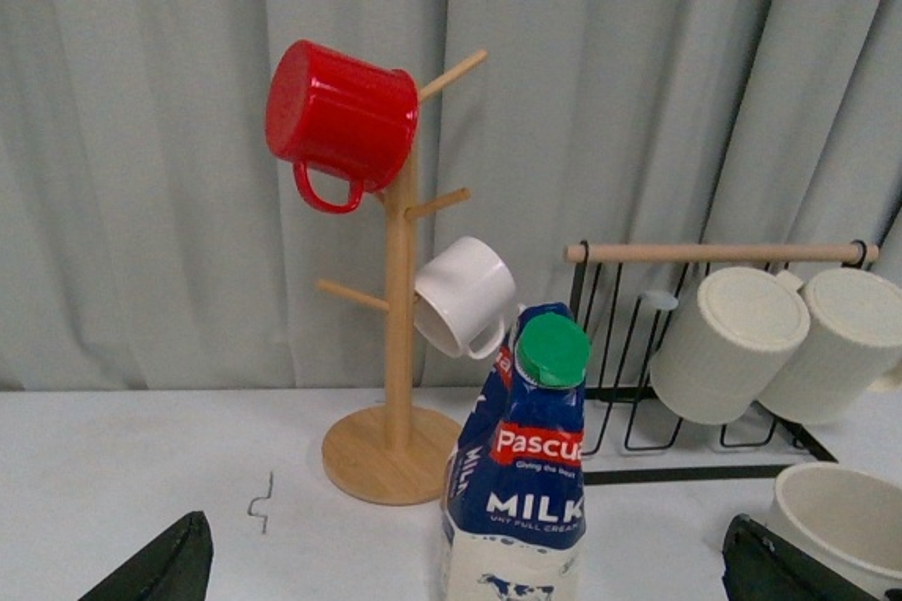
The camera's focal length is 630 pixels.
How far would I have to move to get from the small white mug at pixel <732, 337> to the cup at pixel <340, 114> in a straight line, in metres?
That's roughly 0.283 m.
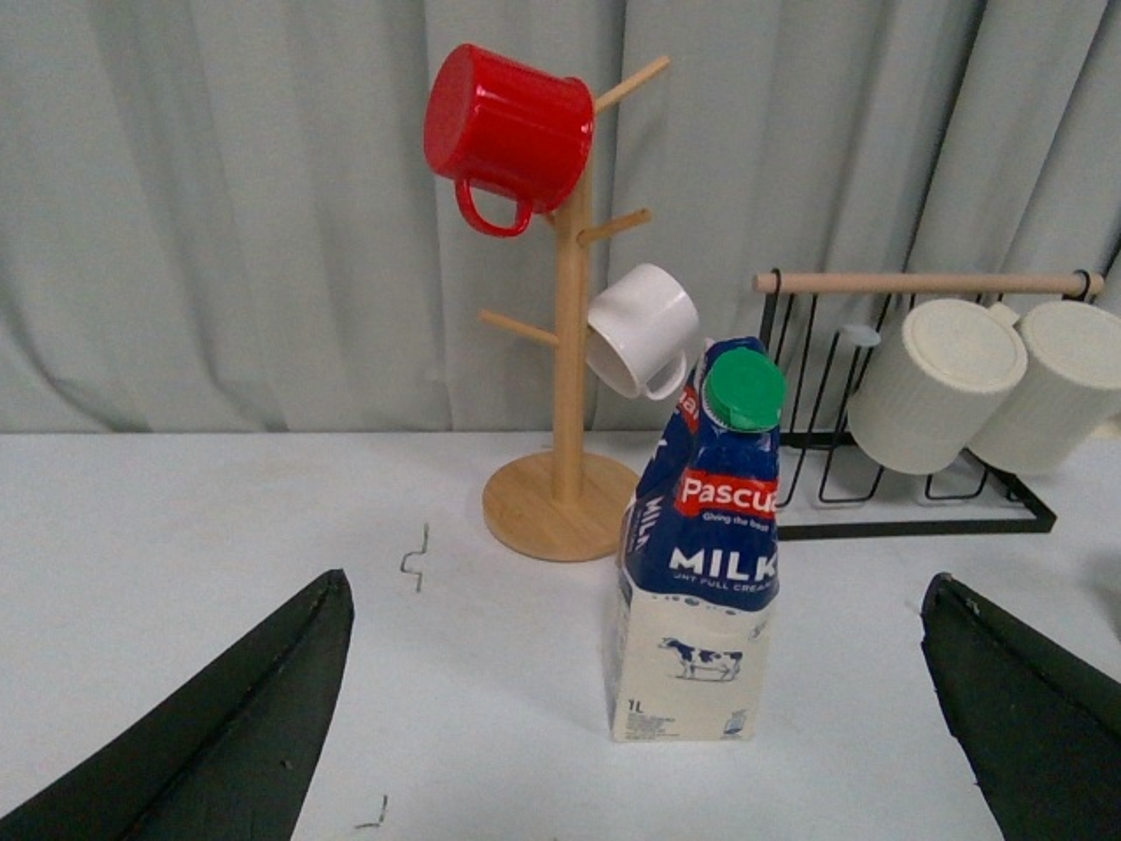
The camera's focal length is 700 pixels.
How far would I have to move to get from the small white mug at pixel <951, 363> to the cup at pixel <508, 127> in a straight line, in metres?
That's roughly 0.287 m.
